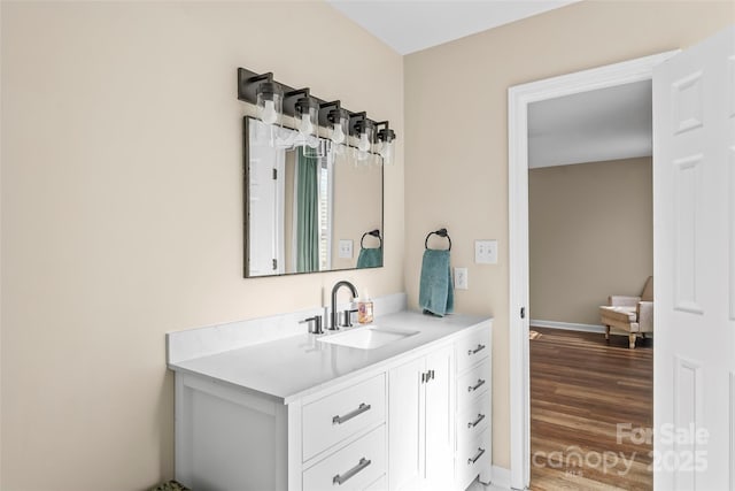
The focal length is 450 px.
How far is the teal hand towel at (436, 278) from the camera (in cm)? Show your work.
Opposite edges: (439, 249), (436, 315)
Actual size ~ 36.8 cm
Apparent size = sqrt((439 - 436)**2 + (315 - 249)**2) = 66 px
Distance from the camera = focal length * actual size / apparent size = 450 * 36.8 / 66 = 250.9 cm
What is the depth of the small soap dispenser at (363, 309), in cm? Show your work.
Opposite edges: (361, 296), (365, 324)
Actual size ~ 14.0 cm
Apparent size = sqrt((365 - 361)**2 + (324 - 296)**2) = 28 px
Distance from the camera = focal length * actual size / apparent size = 450 * 14.0 / 28 = 225.0 cm
